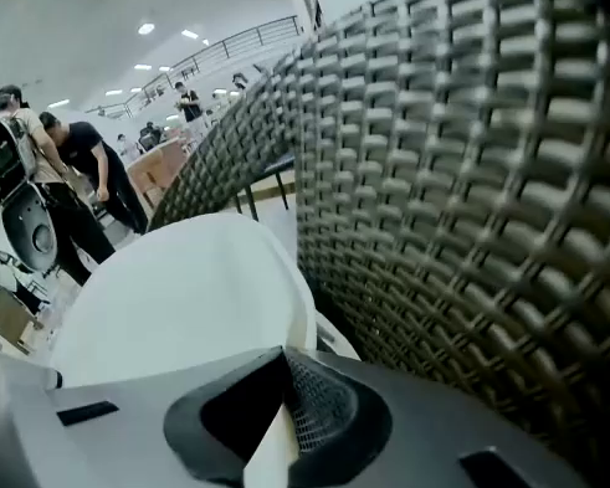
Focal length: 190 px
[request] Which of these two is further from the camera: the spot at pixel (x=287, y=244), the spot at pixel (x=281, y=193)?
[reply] the spot at pixel (x=281, y=193)
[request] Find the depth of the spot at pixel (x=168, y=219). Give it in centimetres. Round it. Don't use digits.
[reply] twenty-four centimetres
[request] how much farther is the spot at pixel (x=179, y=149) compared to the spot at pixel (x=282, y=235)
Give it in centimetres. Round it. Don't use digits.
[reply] sixty-four centimetres
